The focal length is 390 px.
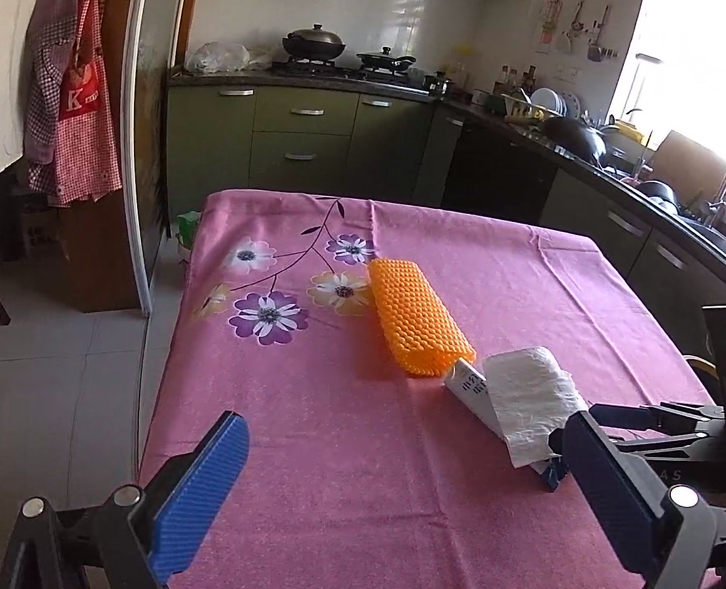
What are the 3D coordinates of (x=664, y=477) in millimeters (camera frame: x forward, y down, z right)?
(139, 96, 156)

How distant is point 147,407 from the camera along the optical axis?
981 millimetres

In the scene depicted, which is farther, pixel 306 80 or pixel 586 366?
pixel 306 80

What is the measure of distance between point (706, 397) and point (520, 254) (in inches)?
13.56

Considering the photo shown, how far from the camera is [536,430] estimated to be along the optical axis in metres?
0.235

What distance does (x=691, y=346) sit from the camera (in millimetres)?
684

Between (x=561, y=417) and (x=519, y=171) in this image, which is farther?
(x=519, y=171)

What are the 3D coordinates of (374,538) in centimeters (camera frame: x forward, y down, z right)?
(19.4, 14.3, 0.3)

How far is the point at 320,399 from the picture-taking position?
0.907ft

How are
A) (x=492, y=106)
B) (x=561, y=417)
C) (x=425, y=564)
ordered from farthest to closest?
1. (x=492, y=106)
2. (x=561, y=417)
3. (x=425, y=564)

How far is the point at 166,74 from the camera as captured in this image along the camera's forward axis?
1.324 m

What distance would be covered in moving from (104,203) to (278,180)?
2.856 feet

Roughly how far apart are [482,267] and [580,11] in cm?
188.4

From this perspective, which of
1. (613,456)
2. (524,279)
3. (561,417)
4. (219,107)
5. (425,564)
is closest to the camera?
(613,456)

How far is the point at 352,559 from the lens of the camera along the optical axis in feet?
0.596

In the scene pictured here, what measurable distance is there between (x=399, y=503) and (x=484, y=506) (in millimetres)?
58

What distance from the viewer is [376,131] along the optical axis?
67.91 inches

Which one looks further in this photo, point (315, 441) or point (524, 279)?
point (524, 279)

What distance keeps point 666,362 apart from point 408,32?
2234 mm

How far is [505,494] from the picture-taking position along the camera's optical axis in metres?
0.226

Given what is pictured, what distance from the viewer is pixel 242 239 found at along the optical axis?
0.440m

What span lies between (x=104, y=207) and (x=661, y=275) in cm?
162.8

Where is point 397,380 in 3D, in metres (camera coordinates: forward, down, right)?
(0.303, 0.069, 0.027)
